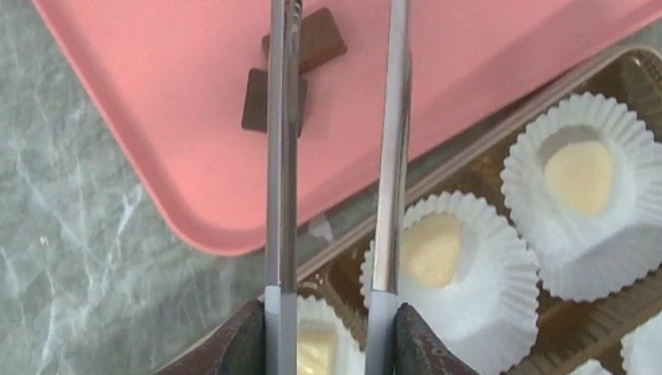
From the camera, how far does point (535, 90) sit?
0.27m

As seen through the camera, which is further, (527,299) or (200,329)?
(200,329)

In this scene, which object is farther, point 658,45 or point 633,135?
point 658,45

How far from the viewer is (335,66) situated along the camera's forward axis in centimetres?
27.9

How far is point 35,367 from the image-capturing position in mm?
295

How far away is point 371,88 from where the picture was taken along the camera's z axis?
0.28 meters

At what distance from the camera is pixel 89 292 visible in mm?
292

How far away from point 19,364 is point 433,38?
262 millimetres

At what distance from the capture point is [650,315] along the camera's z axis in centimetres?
22.8

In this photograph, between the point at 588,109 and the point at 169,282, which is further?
the point at 169,282

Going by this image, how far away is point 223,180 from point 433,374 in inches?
8.11

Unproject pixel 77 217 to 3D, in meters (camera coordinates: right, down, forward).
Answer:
(-0.125, 0.015, 0.292)

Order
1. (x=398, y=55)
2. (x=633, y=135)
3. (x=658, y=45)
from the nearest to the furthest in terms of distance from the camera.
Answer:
(x=398, y=55) → (x=633, y=135) → (x=658, y=45)

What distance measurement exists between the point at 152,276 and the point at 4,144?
0.10 meters

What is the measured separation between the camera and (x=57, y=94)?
0.954 ft

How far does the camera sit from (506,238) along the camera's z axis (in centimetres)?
25.5

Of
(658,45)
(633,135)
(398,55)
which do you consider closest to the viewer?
(398,55)

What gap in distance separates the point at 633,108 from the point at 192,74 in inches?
7.83

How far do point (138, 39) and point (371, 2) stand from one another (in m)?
0.11

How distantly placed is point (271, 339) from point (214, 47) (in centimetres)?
19.0

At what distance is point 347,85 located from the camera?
279mm

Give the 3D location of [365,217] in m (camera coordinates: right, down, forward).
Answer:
(0.017, 0.015, 0.282)

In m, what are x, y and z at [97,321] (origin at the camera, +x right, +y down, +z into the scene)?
(-0.118, 0.068, 0.292)
